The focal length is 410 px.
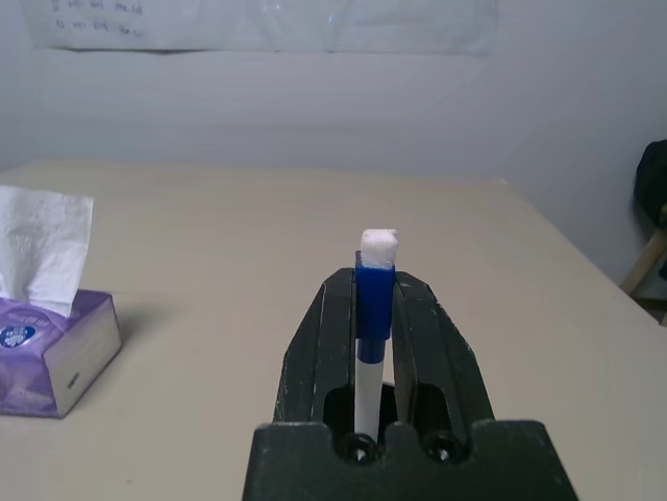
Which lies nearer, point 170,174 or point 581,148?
point 170,174

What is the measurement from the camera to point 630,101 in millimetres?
1230

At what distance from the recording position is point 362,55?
3.857 feet

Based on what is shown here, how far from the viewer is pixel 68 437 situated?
0.992ft

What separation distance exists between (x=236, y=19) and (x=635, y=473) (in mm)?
1260

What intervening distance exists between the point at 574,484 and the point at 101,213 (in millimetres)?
763

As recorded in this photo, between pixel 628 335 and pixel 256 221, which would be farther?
pixel 256 221

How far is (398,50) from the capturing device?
45.86 inches

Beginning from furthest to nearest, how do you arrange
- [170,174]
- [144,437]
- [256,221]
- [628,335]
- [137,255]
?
[170,174]
[256,221]
[137,255]
[628,335]
[144,437]

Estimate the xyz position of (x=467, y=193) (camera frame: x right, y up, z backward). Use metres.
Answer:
(0.298, 0.121, -0.884)

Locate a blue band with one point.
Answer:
[372,344]

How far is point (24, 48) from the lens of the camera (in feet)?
3.947

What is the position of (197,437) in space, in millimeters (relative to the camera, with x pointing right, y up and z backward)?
(-99, -142, -306)

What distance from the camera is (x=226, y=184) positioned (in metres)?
0.909

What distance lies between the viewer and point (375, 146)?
4.289ft

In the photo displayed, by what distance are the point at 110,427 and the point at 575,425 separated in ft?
1.198

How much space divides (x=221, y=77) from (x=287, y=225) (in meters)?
0.749

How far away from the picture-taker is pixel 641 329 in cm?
44.3
